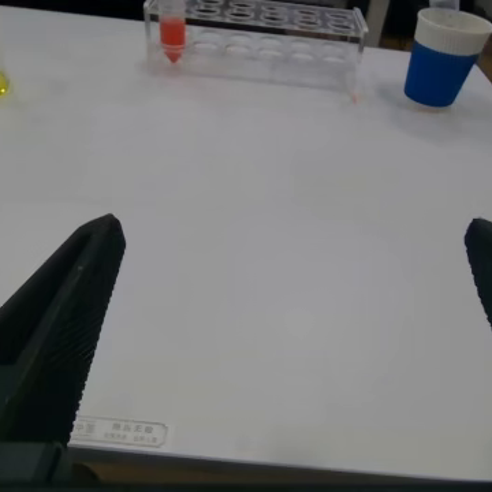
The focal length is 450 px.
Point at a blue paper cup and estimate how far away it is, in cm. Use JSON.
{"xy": [451, 33], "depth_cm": 43.4}
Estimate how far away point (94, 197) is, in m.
0.341
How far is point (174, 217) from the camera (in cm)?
33.3
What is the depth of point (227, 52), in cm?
51.4
